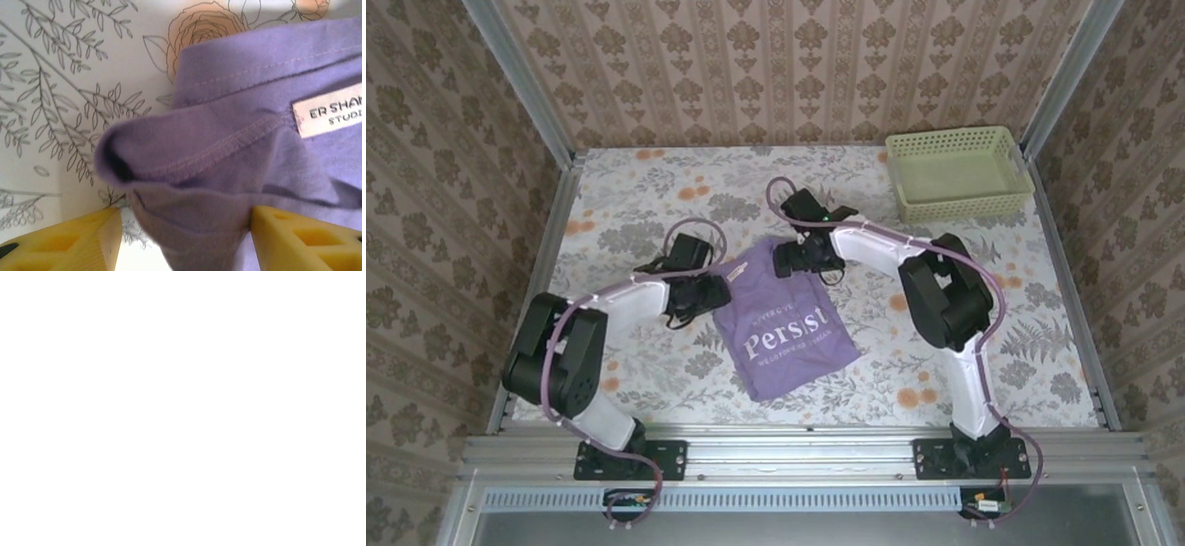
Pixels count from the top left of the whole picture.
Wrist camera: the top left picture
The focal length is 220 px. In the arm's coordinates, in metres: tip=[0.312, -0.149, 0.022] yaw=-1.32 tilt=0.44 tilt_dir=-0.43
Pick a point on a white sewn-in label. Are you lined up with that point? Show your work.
White sewn-in label: at (331, 115)
Where the gripper would land: (187, 216)
Gap right in the picture ≈ 0.064 m
Gap up in the picture ≈ 0.041 m
Picture right, in the arm's axes = (cos(yaw), sin(yaw)) = (cos(-1.32), sin(-1.32)) = (0.248, -0.969)
Picture up, in the arm's axes = (-sin(yaw), cos(yaw)) = (0.969, 0.248)
Move = gap right * picture right + gap up * picture up = 0.064 * (0.248, -0.969) + 0.041 * (0.969, 0.248) = (0.056, -0.052) m
Goal = tip + move = (0.312, -0.149) + (0.056, -0.052) = (0.368, -0.201) m
Length of the move = sqrt(0.056^2 + (-0.052)^2) = 0.076 m
Lined up (within 0.02 m)? 0.076 >= 0.02, so no
